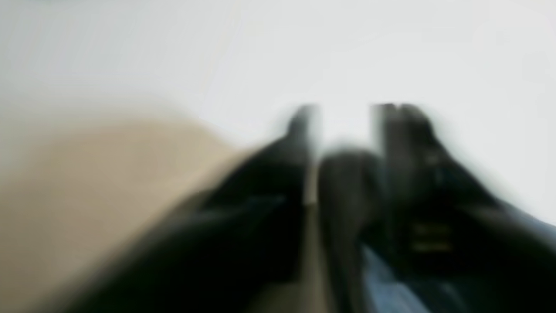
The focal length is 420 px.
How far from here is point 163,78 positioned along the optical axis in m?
0.165

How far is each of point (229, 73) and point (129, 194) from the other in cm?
5.8

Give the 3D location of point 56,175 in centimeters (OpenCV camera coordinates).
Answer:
(-6.8, 0.6, 14.6)

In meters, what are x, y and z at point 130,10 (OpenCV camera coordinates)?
(-0.054, -0.055, 0.170)

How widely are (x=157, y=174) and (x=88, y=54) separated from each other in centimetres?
4.9

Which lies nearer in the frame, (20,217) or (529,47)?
(20,217)

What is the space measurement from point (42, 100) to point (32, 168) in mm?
23

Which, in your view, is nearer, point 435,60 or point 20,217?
point 20,217

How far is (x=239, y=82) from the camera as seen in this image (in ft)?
0.564

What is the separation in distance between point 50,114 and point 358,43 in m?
0.124

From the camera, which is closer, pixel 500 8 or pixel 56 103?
pixel 56 103

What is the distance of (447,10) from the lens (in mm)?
215

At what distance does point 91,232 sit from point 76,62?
5.9 cm

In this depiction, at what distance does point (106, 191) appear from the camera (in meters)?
0.148

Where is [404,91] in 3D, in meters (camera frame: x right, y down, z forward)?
(0.060, -0.031, 0.191)

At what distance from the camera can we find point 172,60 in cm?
16.8

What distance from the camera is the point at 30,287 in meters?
0.136

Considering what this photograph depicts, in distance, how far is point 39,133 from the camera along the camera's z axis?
0.489ft

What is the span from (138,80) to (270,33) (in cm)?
5.7

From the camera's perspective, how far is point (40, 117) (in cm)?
15.1

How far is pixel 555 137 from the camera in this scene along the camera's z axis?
20.7 cm
